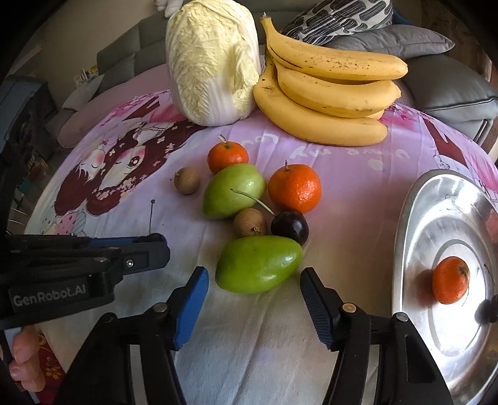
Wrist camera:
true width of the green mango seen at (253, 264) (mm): 35
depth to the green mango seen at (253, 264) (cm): 11
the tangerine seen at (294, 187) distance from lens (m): 0.13
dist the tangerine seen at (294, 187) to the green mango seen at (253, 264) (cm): 6
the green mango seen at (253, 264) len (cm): 5
